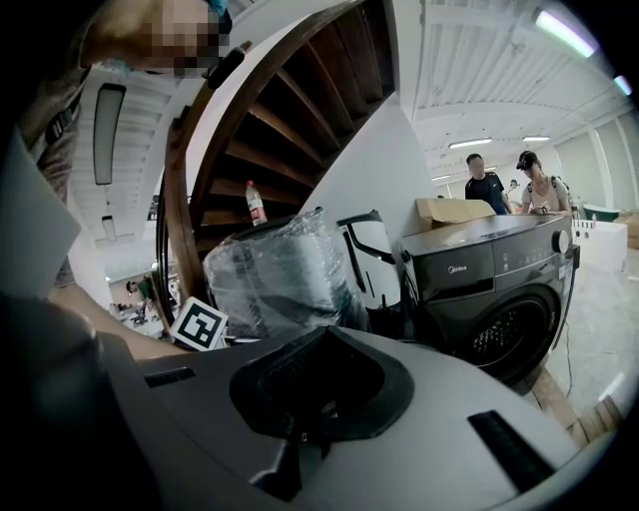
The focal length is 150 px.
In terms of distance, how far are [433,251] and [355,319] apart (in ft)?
1.40

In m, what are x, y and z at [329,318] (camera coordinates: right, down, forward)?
(0.008, 0.227, 0.512)

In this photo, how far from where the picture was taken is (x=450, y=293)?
310 mm

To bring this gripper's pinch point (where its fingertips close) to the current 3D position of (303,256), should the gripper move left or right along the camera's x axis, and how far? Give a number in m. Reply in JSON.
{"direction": "left", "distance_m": 0.075}

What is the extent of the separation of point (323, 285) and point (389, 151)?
1689 millimetres

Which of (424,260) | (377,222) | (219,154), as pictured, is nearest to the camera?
(424,260)

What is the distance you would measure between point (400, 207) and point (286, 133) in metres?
1.30

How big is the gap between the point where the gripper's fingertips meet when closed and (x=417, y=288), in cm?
34.8

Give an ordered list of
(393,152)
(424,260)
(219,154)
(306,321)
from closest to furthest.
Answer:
(424,260) → (306,321) → (219,154) → (393,152)

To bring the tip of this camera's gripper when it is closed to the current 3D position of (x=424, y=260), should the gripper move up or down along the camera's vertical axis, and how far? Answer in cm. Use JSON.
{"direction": "up", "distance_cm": 3.8}

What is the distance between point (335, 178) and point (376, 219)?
77.9 cm

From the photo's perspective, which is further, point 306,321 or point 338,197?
point 338,197

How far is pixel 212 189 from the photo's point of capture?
798 millimetres

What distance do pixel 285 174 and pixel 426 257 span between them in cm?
129.8

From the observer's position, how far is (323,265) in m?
0.53

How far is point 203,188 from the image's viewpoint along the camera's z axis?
2.431 feet

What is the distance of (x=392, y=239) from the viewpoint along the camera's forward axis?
1.59 metres

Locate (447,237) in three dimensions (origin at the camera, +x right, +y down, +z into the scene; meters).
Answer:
(0.403, -0.061, 0.428)

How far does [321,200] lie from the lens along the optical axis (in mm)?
1738

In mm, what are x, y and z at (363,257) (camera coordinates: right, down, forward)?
(294, 24, 1209)

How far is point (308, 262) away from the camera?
1.651 feet

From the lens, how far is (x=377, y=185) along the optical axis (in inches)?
59.99

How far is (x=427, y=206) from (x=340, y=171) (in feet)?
3.43

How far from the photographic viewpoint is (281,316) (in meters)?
0.50

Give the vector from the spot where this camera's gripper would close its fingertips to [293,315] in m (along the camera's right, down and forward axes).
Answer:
(-0.114, 0.160, 0.392)

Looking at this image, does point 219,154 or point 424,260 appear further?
point 219,154
